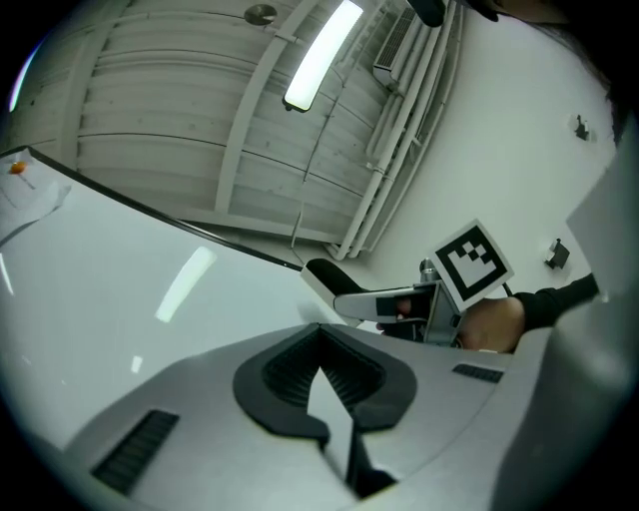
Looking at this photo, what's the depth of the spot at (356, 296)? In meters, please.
approx. 0.160 meters

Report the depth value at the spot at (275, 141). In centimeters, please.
approx. 106.5 centimeters

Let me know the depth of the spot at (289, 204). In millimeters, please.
approx. 1439 millimeters

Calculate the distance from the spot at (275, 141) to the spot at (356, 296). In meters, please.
approx. 1.398 meters

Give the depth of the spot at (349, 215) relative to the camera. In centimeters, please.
approx. 184.2 centimeters

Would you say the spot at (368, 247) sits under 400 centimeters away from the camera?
yes

